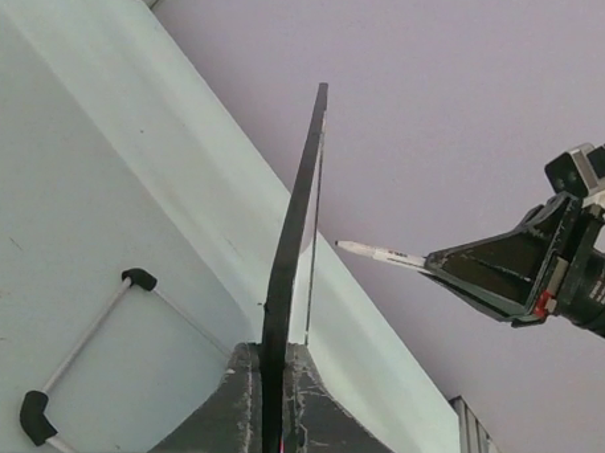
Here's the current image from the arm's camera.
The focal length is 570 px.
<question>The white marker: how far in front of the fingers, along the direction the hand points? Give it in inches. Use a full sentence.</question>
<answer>Along where the gripper points, the separation between its tips and the white marker is 8.7 inches.</answer>
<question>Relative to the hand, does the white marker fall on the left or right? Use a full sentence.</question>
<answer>Horizontally, the white marker is offset from the gripper to the right.</answer>
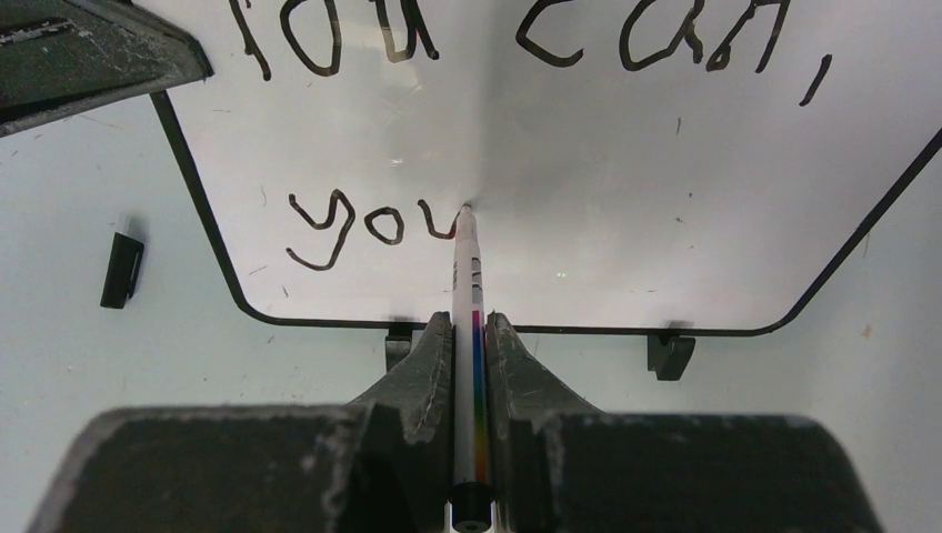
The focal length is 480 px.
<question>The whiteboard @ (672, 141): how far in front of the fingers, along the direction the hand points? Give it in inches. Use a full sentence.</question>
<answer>Along where the gripper points, the separation between its tips and the whiteboard is 2.8 inches.</answer>
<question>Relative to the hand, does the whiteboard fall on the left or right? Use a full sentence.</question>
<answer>Horizontally, the whiteboard is offset from the gripper to the right.</answer>
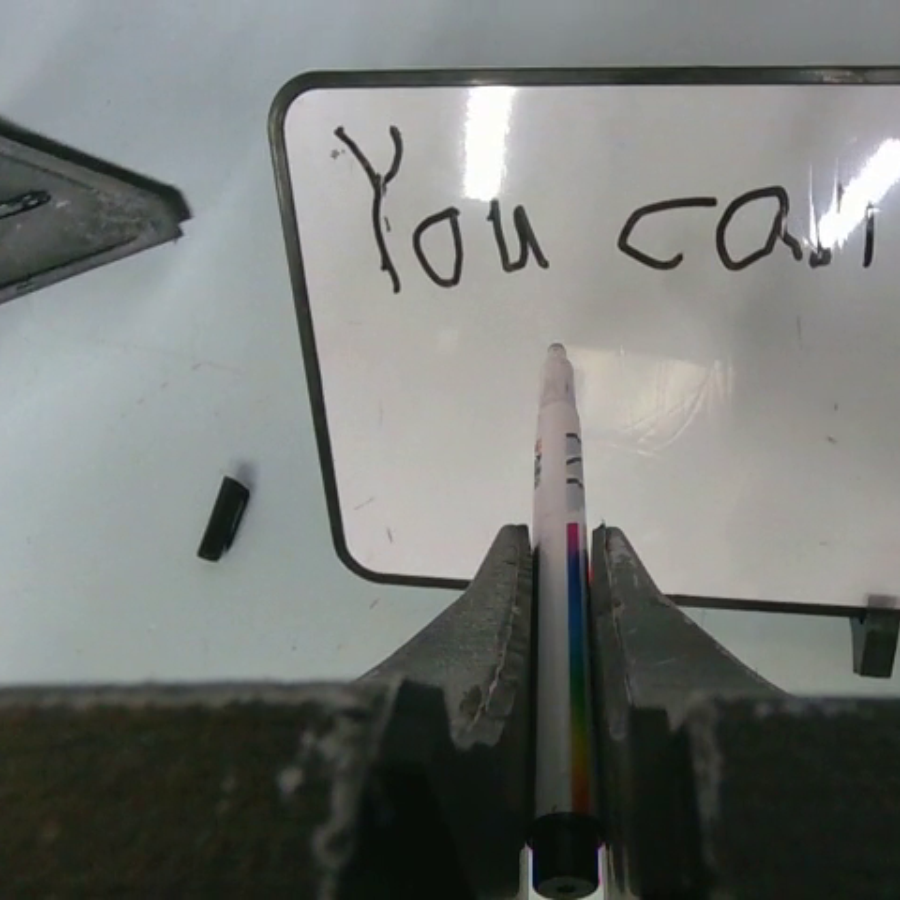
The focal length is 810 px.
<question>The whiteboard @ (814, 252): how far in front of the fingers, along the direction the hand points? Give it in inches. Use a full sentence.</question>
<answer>Along where the gripper points, the separation between its tips and the whiteboard is 5.8 inches.</answer>
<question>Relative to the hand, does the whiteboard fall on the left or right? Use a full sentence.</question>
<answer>Horizontally, the whiteboard is offset from the gripper to the right.</answer>
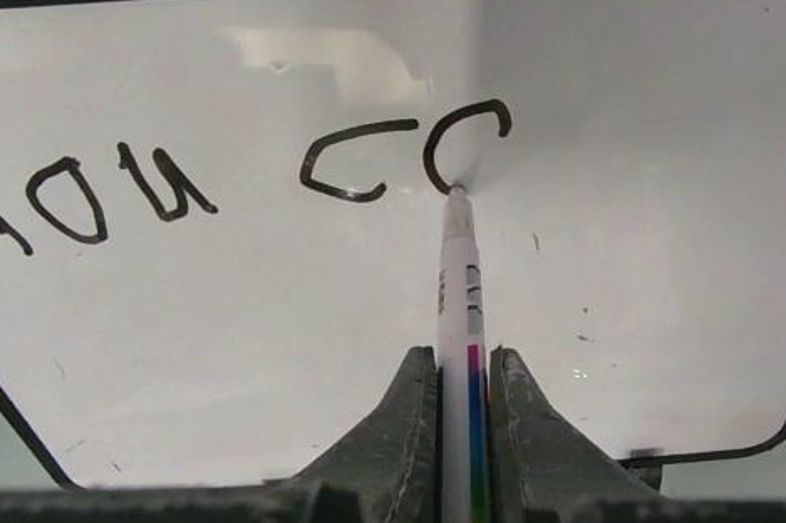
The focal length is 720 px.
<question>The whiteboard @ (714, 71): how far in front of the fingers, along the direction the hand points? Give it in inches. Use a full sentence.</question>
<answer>Along where the gripper points, the separation between its tips and the whiteboard is 2.8 inches.</answer>
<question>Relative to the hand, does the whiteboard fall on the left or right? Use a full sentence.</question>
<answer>Horizontally, the whiteboard is offset from the gripper to the right.</answer>
